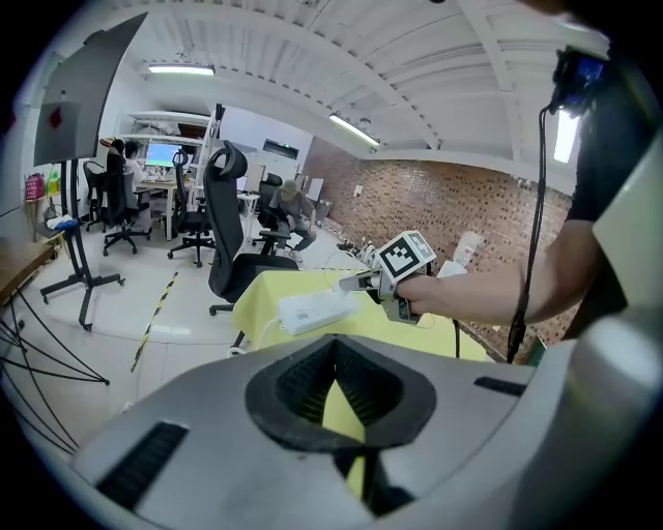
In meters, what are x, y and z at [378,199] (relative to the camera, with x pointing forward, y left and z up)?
(3.497, -1.108, 1.460)

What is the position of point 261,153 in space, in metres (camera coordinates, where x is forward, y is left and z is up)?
(3.492, 1.882, 2.859)

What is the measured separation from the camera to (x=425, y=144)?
2506 mm

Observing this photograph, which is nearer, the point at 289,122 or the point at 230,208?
the point at 230,208

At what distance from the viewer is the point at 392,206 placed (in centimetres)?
317.0

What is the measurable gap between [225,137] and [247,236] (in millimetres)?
5666

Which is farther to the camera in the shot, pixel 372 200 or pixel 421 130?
pixel 372 200

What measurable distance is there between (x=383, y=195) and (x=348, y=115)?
1.94 m

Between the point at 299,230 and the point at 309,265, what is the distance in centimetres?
55.0

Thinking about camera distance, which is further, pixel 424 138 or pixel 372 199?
pixel 372 199

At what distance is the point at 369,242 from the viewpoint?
3.66m

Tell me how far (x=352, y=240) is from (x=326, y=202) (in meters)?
1.97

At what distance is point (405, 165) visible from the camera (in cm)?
288.8

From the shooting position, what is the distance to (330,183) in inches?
210.20

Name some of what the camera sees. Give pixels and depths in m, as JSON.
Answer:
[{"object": "strip", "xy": [312, 310], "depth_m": 0.335}]

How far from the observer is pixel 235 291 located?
71.9 cm

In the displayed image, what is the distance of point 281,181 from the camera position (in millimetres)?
2272

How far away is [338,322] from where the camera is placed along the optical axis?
0.37 metres
